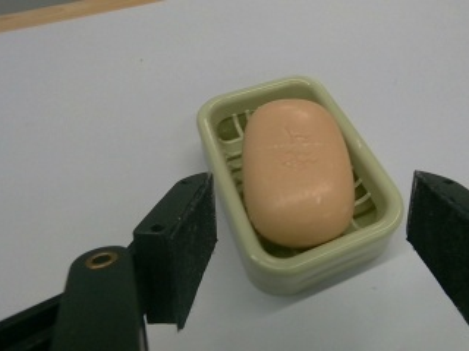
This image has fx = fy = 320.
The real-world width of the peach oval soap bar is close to 0.054 m.
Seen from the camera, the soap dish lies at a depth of 0.140 m.
